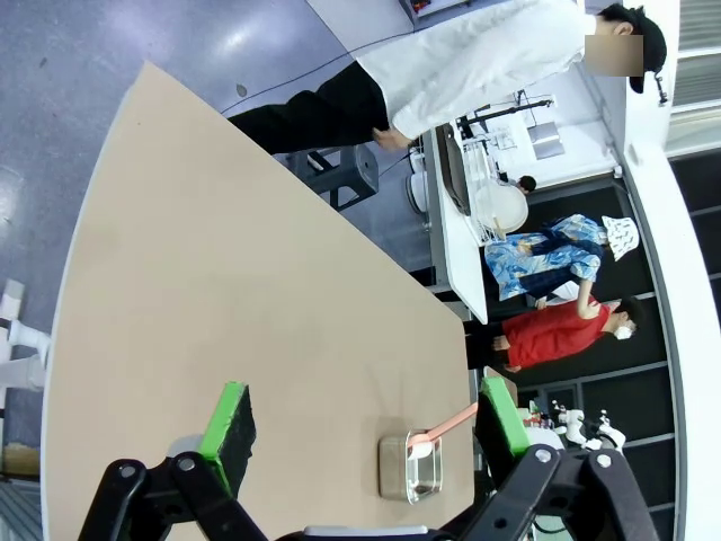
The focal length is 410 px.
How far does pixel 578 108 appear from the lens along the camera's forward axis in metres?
4.32

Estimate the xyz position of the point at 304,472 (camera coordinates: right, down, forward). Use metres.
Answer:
(-0.068, 0.241, 0.462)

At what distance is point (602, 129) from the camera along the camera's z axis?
4392 mm

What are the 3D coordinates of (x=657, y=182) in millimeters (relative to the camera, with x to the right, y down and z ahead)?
(3497, -1114, 3826)

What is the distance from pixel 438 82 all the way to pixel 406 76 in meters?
0.09

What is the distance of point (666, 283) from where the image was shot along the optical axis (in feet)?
11.43

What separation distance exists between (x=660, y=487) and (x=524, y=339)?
9.863ft

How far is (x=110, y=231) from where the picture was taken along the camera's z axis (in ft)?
0.99

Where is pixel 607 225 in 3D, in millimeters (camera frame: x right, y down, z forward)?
(1314, -270, 1886)

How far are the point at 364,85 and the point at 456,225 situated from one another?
0.70m

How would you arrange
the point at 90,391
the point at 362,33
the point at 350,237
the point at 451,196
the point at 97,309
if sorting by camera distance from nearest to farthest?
1. the point at 90,391
2. the point at 97,309
3. the point at 350,237
4. the point at 451,196
5. the point at 362,33

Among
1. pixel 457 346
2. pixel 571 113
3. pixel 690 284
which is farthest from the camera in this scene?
pixel 571 113

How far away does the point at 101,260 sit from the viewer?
11.42 inches

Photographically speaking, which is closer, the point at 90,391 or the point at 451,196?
the point at 90,391

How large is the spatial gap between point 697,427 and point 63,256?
4822 mm

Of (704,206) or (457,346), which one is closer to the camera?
(457,346)

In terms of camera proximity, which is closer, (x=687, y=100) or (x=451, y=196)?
(x=451, y=196)

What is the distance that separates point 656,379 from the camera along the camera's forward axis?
3.46 m

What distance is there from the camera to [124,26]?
3.825ft

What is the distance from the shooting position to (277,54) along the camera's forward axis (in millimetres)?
2136

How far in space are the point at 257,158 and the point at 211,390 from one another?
0.976ft

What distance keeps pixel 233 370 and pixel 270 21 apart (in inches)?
95.11

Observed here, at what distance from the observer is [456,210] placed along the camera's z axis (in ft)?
5.31
